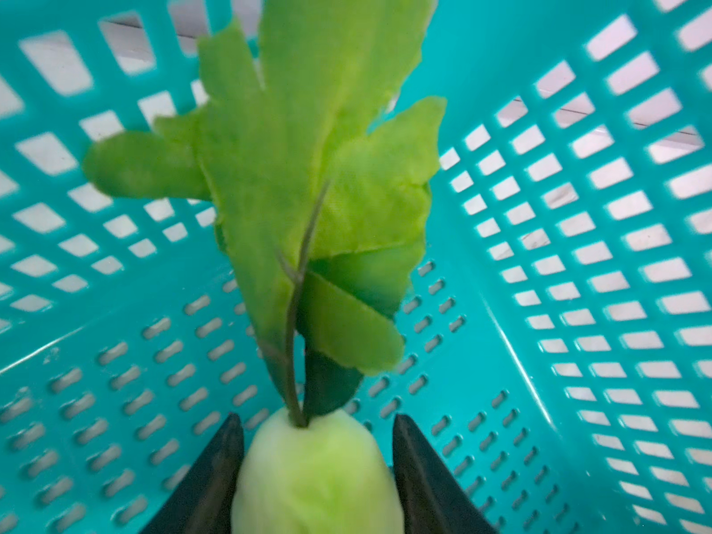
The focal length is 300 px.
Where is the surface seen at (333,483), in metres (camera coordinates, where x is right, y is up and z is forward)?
(-0.005, -0.043, 0.065)

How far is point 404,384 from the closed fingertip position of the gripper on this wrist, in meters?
0.046

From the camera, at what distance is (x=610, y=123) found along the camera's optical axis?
9.4 cm

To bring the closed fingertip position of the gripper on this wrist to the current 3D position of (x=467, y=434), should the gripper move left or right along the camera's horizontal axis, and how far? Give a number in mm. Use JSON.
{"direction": "right", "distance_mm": 58}

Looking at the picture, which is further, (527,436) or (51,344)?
(527,436)

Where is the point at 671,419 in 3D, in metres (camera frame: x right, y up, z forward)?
(0.104, -0.048, 0.115)

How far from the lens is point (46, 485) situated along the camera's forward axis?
0.083 meters

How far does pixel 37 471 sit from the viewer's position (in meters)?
0.082

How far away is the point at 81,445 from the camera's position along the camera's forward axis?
87mm

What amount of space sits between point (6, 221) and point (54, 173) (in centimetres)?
1.5

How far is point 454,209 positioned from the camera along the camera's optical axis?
5.43 inches

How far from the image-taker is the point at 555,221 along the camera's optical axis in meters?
0.114

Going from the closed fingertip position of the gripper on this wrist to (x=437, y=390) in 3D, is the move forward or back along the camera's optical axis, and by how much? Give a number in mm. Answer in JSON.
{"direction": "forward", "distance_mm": 38}

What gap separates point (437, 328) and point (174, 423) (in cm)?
10.8

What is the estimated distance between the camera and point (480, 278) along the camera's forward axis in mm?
142

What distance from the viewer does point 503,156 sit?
0.116 meters

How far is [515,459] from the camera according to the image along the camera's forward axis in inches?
5.46

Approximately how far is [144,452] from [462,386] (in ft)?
0.405

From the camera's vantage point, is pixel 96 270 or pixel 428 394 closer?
pixel 96 270

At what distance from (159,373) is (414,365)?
98 millimetres

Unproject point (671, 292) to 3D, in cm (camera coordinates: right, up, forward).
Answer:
(9.2, -0.7, 10.1)

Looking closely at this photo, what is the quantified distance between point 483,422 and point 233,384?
4.16 inches

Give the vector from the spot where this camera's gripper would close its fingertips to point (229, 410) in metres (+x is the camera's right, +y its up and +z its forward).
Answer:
(-0.033, 0.001, 0.010)

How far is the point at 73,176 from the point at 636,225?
0.149m

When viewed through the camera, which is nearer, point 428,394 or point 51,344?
point 51,344
